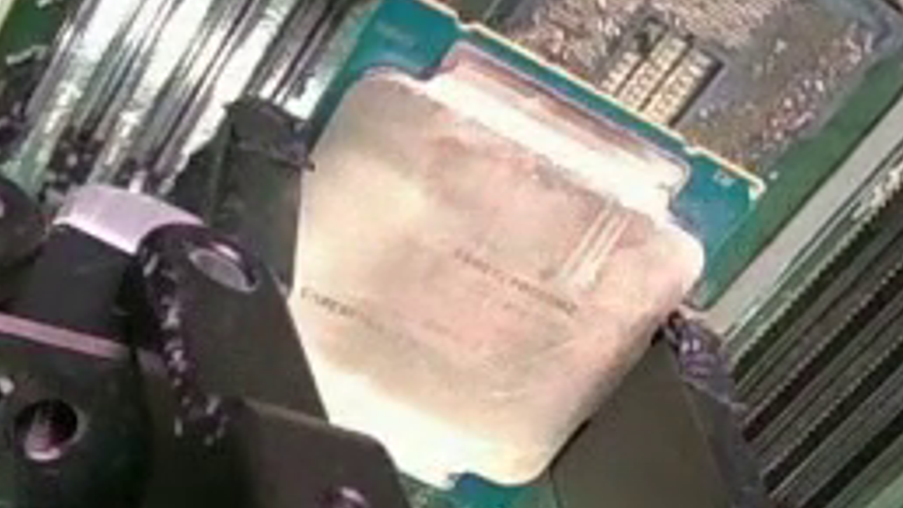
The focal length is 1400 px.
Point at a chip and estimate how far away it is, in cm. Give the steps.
Location: (495, 285)
Endpoints: (305, 169), (637, 356)
Apparent size = sqrt((637 - 305)^2 + (356 - 169)^2) = 381 px
True size ≈ 4.1 cm
Depth = focal length * true size / apparent size = 1400 * 4.1 / 381 = 15.1 cm
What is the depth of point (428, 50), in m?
0.133
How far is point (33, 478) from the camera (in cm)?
10.4
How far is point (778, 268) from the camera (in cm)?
22.2
